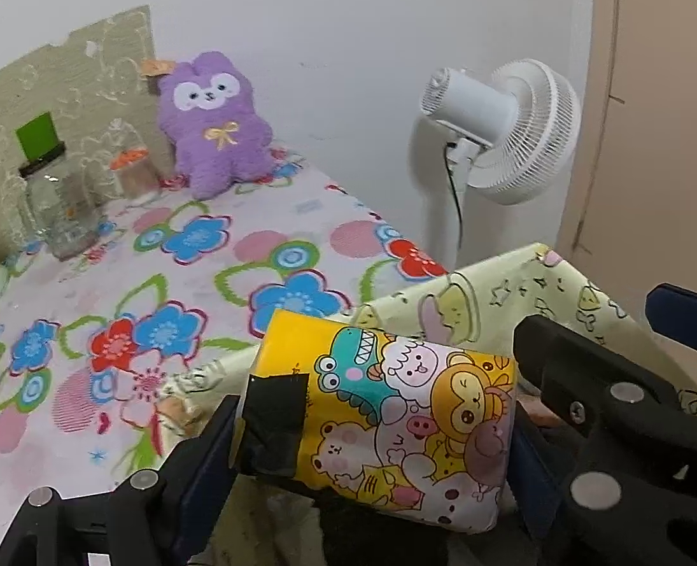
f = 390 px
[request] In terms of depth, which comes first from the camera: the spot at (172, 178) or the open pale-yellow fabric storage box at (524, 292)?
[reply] The nearer one is the open pale-yellow fabric storage box at (524, 292).
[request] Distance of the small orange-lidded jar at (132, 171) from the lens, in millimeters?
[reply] Looks like 456 mm.
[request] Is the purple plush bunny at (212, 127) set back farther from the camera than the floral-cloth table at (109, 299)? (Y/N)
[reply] Y
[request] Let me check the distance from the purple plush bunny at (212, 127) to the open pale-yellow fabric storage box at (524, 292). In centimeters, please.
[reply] 42 cm
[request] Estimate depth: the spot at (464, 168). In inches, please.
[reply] I'd say 26 in.
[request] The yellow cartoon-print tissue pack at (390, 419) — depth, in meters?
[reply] Approximately 0.09 m.
